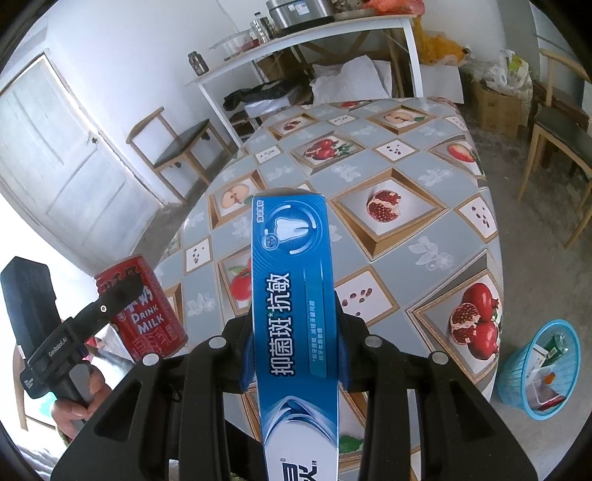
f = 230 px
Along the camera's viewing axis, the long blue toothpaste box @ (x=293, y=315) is 8.7 cm out.
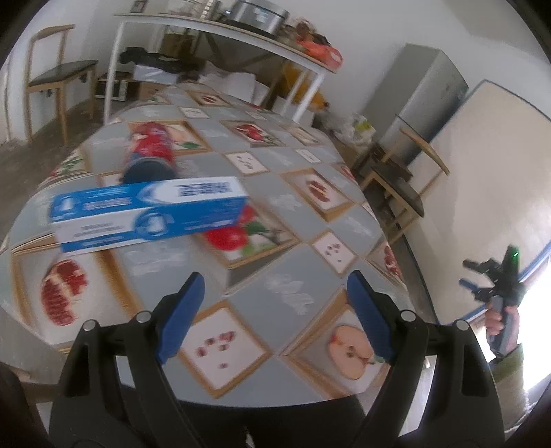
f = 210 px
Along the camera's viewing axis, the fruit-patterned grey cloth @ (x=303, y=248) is 27.4 cm out.
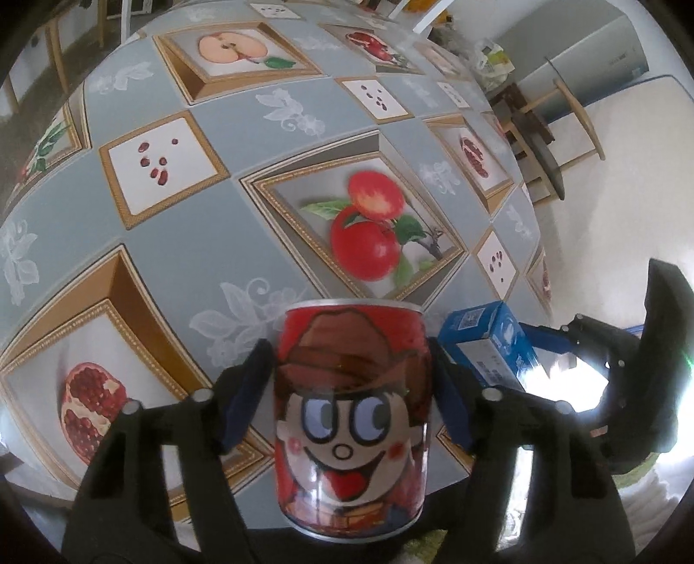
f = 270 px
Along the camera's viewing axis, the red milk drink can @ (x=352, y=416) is 7.3 cm out.
